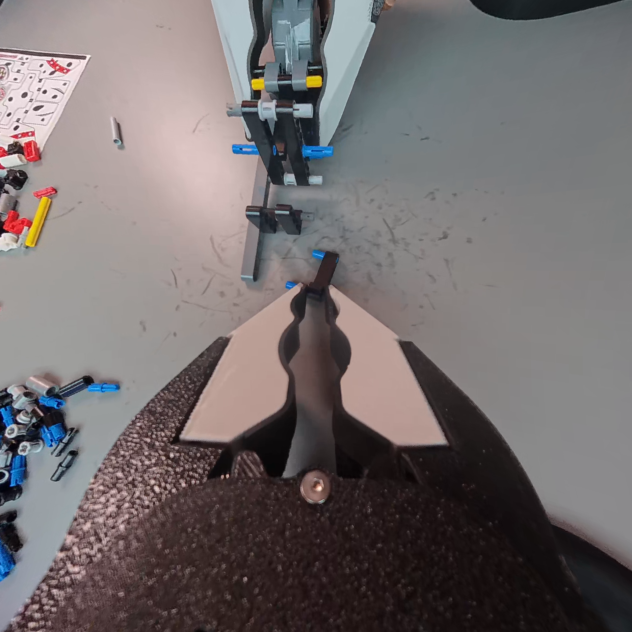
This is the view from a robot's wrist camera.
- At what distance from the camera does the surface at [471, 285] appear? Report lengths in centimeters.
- It's roughly 15.1 cm from the lens.
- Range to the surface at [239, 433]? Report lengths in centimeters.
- 6.5 cm.
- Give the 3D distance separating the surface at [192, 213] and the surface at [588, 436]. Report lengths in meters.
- It comes to 0.259 m.
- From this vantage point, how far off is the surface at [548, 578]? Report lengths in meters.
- Around 0.044 m.
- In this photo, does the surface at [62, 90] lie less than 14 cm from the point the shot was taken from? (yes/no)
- no
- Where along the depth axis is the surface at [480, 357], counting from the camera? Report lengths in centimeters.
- It's about 14.1 cm away.
